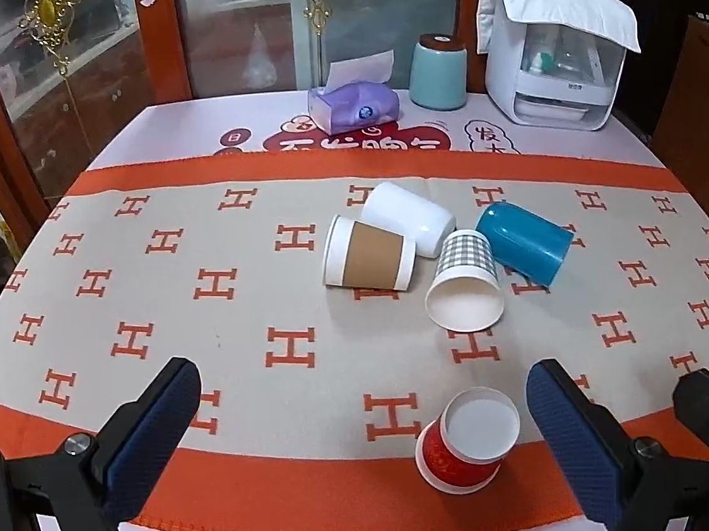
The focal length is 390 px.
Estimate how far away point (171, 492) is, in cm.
25.0
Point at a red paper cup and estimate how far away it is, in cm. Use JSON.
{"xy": [460, 452], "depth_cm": 21.8}
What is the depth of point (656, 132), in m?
1.782
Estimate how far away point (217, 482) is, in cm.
26.2
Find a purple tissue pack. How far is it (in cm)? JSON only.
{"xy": [355, 105], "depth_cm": 62.1}
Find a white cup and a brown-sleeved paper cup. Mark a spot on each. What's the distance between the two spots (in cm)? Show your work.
White cup: at (390, 208), depth ≈ 42.0 cm
Brown-sleeved paper cup: at (362, 256), depth ≈ 36.9 cm
Gap across the image ≈ 6.0 cm
Depth gap = 42.0 - 36.9 = 5.1 cm
Straight-line distance = √(gap across the image² + depth gap²) = √(6.0² + 5.1²) = 7.9 cm
